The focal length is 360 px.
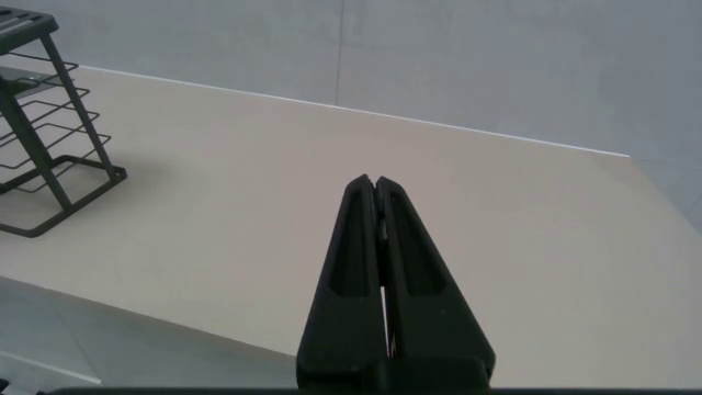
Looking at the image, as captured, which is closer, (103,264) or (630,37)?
(103,264)

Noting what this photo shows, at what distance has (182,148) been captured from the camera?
56.1 centimetres

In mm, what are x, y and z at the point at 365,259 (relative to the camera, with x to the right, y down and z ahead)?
(4, 14, 85)

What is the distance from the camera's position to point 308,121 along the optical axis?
0.649m

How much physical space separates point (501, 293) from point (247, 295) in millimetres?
278

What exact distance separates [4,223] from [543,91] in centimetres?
82.3

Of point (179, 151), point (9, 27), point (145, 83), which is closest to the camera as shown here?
point (9, 27)

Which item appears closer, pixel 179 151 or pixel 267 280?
pixel 267 280

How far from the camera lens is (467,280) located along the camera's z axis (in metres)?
0.405

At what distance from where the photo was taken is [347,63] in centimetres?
69.1

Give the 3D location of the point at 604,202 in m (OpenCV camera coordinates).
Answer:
(0.386, 0.004, 0.531)

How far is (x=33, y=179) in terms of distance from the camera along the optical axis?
483mm

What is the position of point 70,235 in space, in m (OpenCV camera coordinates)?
(-0.330, 0.042, 0.418)

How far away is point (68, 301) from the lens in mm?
368

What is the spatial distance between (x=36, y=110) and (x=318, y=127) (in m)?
0.508

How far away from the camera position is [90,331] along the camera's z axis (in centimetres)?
42.5

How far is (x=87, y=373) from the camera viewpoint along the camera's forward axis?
0.523 meters

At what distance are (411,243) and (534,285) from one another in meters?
0.380

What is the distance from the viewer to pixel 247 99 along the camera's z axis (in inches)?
27.76

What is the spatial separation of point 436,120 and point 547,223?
0.307 meters

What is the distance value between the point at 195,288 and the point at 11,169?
1.212 ft

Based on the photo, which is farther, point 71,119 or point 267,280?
point 71,119

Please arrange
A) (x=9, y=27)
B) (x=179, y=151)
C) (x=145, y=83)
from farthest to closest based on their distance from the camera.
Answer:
1. (x=145, y=83)
2. (x=179, y=151)
3. (x=9, y=27)
